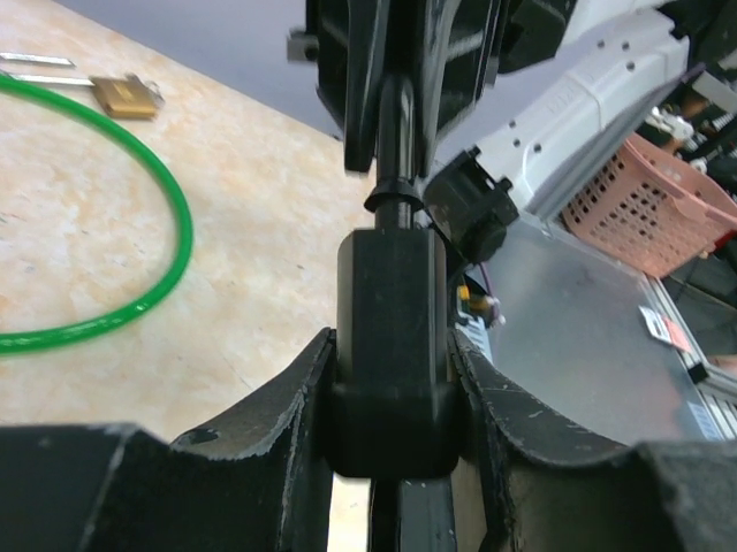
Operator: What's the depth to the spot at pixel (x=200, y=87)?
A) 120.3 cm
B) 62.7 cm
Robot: B
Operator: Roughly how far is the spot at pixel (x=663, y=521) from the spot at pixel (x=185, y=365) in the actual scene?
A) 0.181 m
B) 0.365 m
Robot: B
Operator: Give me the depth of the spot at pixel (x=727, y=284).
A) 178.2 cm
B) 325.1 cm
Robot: B
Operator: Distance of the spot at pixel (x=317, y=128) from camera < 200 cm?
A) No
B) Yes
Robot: B
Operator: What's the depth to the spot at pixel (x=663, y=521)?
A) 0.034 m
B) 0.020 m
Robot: A
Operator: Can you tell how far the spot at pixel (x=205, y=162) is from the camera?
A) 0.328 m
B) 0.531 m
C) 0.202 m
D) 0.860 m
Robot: B
